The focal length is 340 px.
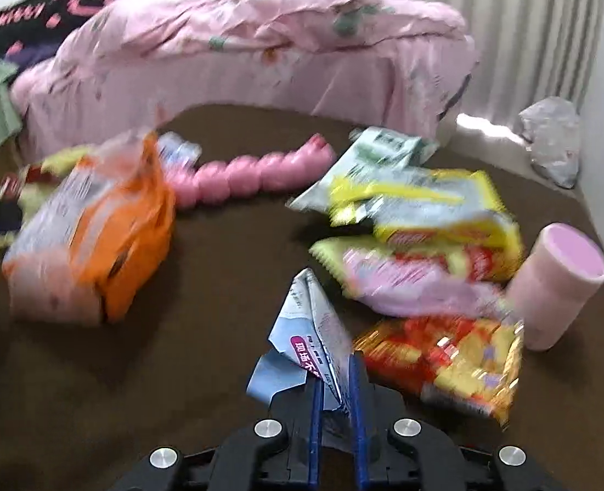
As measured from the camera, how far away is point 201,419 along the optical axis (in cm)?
13.6

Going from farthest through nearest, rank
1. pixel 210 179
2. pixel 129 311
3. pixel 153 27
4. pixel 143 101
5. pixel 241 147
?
pixel 143 101
pixel 153 27
pixel 241 147
pixel 210 179
pixel 129 311

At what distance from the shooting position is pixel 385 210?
184mm

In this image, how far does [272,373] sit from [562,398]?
17.1 cm

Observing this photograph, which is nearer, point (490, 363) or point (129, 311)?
point (490, 363)

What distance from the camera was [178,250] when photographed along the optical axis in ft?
0.717

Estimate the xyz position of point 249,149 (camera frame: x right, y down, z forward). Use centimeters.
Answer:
(-5.4, -9.8, 33.5)

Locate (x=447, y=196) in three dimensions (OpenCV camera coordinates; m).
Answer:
(0.090, -0.032, 0.197)

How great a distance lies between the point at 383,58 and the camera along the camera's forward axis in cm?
43.5

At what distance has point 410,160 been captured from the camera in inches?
10.58

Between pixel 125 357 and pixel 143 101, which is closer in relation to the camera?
pixel 125 357

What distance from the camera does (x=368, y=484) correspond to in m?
0.059

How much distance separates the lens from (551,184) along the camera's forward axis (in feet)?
4.317

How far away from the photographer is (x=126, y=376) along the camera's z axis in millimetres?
148

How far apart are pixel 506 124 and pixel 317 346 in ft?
7.400

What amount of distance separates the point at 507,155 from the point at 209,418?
6.201 feet

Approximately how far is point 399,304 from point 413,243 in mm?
46

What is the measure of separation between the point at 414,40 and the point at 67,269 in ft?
2.043

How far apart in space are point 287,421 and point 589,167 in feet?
5.782

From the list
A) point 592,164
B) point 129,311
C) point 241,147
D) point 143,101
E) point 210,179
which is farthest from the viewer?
point 592,164

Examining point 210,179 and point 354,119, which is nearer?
point 210,179

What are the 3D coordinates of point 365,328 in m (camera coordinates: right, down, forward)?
(0.034, 0.045, 0.179)

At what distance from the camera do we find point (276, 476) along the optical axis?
0.062m
